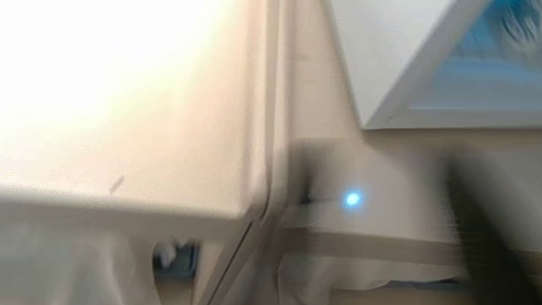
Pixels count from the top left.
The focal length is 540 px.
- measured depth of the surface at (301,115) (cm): 55.7
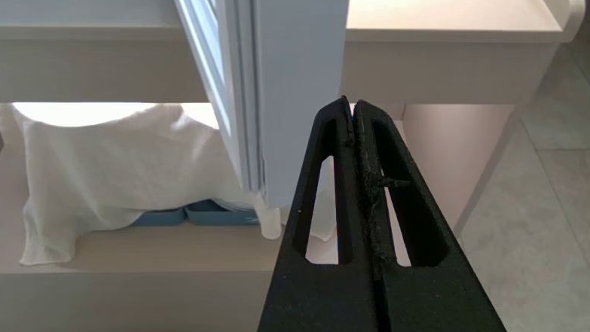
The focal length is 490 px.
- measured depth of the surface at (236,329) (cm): 101.7
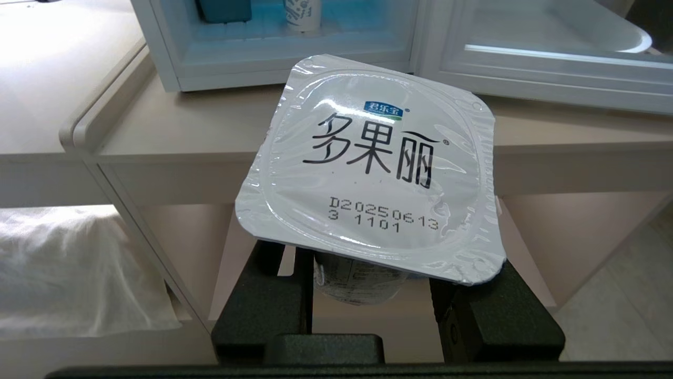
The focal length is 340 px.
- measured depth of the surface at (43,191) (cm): 44.8
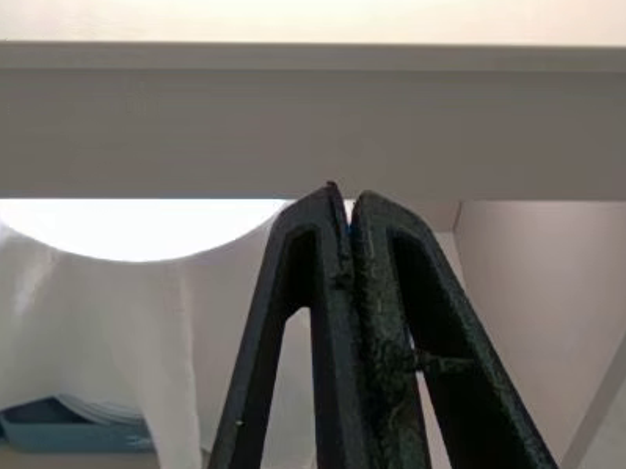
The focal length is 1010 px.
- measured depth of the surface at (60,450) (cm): 82.3
